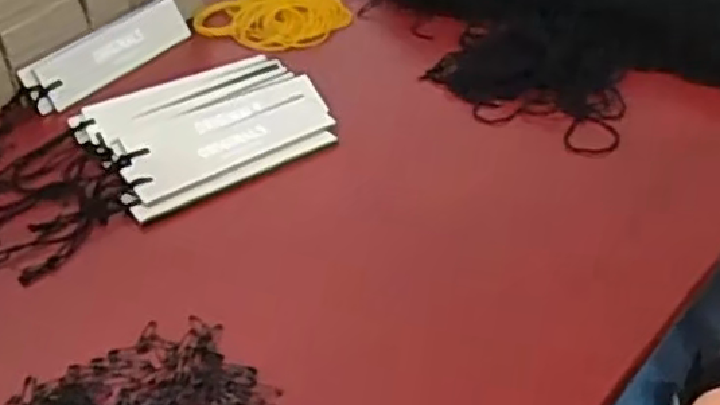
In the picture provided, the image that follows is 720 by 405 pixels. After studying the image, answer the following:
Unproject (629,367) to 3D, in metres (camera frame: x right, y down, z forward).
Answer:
(0.113, 0.070, 0.367)

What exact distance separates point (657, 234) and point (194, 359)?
9.31 inches

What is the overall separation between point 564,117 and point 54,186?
30.2 cm

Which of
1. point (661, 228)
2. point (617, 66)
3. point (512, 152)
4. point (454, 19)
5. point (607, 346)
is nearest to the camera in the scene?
point (607, 346)

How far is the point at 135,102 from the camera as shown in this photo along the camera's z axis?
0.541m

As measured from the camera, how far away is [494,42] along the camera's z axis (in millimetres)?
593

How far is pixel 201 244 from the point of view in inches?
17.61

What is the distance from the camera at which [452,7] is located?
63.3 cm

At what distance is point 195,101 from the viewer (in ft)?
1.776

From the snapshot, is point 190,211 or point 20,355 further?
point 190,211

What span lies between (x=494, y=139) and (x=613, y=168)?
0.231 ft

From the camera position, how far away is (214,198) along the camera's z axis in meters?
0.478

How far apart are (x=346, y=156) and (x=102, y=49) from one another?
215 millimetres

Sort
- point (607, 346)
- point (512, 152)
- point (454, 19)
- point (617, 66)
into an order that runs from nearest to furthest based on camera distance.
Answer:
point (607, 346)
point (512, 152)
point (617, 66)
point (454, 19)

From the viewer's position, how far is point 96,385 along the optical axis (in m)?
0.374

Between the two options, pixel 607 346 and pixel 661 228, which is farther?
pixel 661 228

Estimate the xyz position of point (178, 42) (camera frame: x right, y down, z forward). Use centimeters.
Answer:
(-13.6, -12.0, 65.0)

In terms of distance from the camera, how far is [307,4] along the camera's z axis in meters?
0.658

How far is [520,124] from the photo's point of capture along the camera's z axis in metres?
0.525

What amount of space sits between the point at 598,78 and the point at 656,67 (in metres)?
0.041

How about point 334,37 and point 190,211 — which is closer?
point 190,211

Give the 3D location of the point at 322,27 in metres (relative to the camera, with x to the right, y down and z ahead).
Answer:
(-0.028, -0.130, 0.648)

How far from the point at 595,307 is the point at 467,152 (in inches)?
5.44
